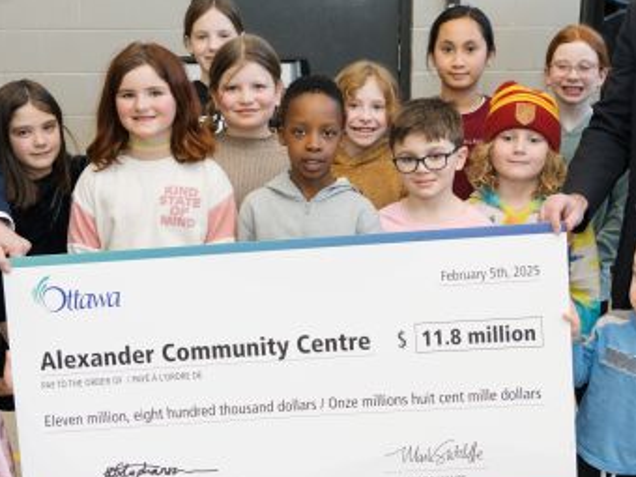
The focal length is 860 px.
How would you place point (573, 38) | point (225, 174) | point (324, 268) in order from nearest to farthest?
1. point (324, 268)
2. point (225, 174)
3. point (573, 38)

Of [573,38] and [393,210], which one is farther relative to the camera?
[573,38]

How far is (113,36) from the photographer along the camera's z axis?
4.68m

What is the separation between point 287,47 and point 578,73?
2.30 metres

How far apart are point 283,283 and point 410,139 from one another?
0.48 metres

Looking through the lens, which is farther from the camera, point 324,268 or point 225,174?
point 225,174

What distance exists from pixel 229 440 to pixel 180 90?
86cm

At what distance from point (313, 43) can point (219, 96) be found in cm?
251

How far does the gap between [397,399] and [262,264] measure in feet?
1.39

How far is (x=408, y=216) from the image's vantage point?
84.2 inches

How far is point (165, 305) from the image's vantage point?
1896 millimetres

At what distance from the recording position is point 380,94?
2463 millimetres

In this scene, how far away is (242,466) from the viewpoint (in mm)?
1953

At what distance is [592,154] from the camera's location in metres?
2.08

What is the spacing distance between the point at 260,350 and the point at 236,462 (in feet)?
0.88

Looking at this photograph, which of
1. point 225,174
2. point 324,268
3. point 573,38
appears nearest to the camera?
point 324,268

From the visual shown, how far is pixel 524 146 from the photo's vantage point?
7.09 ft

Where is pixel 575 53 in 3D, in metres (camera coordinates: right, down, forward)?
(0.83, -0.60, 2.76)

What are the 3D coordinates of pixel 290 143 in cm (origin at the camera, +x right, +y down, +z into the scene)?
(-7, -23, 209)

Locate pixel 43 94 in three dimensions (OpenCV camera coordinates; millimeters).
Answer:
(-736, -387, 2331)

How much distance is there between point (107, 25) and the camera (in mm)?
4661

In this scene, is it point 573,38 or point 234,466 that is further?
point 573,38

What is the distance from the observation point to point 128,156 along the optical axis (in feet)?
7.12
